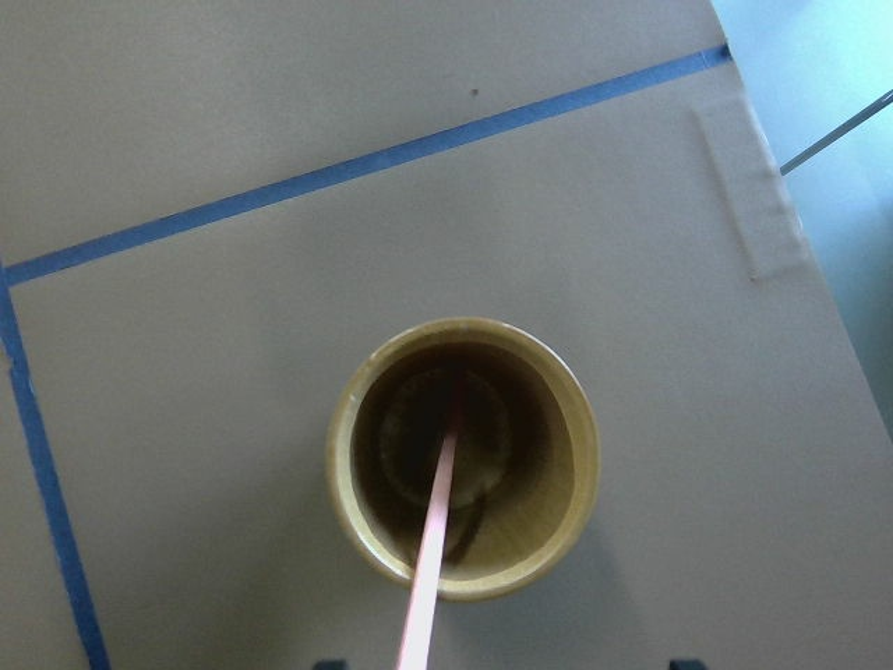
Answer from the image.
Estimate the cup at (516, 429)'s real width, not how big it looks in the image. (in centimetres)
roughly 8 centimetres

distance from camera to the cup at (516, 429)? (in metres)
Somewhere near 0.29 metres.

